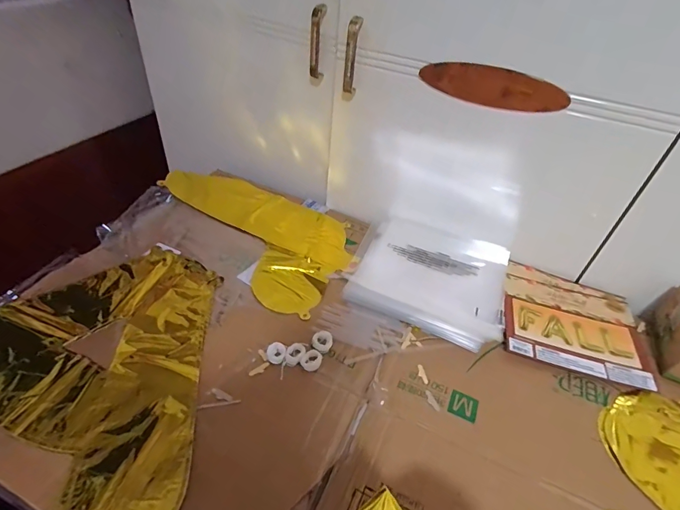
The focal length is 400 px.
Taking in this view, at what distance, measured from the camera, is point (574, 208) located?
65.1 centimetres

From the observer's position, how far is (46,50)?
92.5 cm

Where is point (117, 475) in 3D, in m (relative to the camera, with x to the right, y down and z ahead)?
(-0.219, 0.217, 0.392)

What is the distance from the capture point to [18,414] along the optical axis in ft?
1.415

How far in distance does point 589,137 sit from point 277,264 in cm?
51.8

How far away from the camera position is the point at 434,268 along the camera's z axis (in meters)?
0.632

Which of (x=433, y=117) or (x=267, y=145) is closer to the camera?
(x=433, y=117)

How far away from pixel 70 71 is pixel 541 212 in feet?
3.798

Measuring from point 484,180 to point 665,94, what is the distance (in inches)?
11.58

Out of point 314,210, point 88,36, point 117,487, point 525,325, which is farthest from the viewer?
point 88,36

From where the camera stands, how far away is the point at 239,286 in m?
0.587

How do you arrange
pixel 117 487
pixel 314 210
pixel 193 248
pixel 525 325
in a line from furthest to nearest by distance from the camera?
pixel 314 210 → pixel 193 248 → pixel 525 325 → pixel 117 487

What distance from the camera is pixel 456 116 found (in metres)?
0.635

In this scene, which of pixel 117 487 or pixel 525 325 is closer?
pixel 117 487

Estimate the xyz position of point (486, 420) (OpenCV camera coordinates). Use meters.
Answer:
(0.175, 0.197, 0.474)

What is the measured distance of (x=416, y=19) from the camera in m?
0.640

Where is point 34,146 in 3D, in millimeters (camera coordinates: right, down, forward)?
(-814, -290, 1062)

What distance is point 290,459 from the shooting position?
424 mm

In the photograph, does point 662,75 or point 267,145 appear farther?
point 267,145

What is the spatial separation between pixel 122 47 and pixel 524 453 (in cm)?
136.6

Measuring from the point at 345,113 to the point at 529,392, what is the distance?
501 millimetres

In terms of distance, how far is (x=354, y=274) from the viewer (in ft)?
2.018

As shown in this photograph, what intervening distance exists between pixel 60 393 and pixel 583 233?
77.3 centimetres
